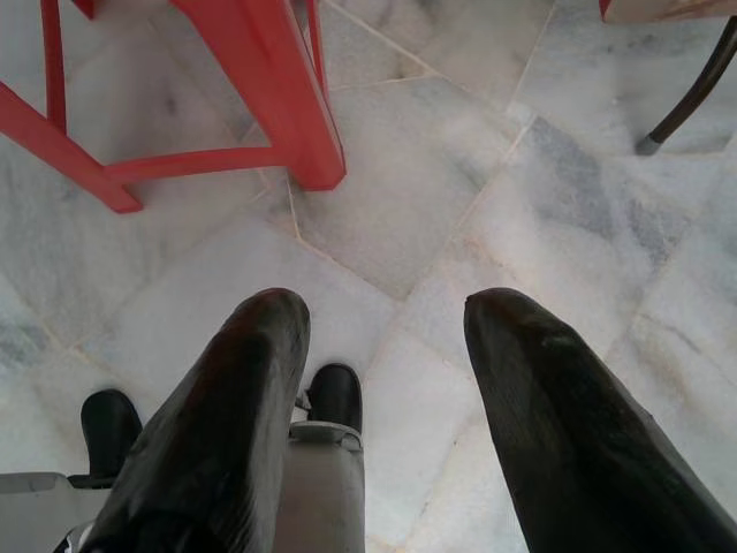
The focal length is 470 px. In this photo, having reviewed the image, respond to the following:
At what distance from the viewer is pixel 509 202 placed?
67.0cm

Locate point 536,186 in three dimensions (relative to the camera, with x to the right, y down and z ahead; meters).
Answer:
(0.247, -0.125, 0.673)

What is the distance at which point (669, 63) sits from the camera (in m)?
0.689

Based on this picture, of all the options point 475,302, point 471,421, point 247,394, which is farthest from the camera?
point 471,421

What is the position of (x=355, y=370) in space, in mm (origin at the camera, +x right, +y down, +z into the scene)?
(-16, 137, 646)

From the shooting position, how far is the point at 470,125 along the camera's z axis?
68.0 cm

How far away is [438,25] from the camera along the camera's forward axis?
694 millimetres

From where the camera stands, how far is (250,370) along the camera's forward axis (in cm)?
6.7

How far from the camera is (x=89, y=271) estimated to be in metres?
0.658

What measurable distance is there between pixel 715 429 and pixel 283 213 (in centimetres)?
68.5

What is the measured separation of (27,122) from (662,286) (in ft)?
2.598

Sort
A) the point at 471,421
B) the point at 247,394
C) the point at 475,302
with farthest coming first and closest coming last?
the point at 471,421
the point at 475,302
the point at 247,394

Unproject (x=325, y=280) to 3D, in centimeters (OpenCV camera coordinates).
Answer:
(-5.9, 1.2, 65.8)

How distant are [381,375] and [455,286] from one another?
6.39 inches

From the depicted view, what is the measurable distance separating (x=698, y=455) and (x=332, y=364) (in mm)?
531

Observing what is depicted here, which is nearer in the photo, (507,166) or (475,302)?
(475,302)

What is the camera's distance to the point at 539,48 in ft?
2.267

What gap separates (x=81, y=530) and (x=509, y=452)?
0.489m

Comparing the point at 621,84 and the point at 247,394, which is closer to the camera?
the point at 247,394

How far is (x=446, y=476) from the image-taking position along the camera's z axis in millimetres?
631

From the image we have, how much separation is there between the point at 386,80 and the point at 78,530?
25.67 inches

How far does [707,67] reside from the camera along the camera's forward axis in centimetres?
55.7

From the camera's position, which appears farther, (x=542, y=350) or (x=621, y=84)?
(x=621, y=84)
